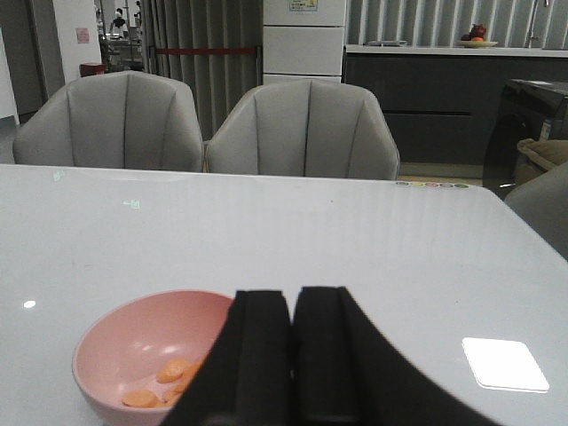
Question: depth of the spot at pixel (175, 101)
Answer: about 1.158 m

Question: depth of the spot at pixel (13, 256)
Answer: about 0.567 m

Question: depth of the spot at pixel (537, 225)
Answer: about 0.736 m

Question: depth of the spot at pixel (378, 136)
Answer: about 1.053 m

Question: depth of the spot at pixel (543, 155)
Answer: about 1.489 m

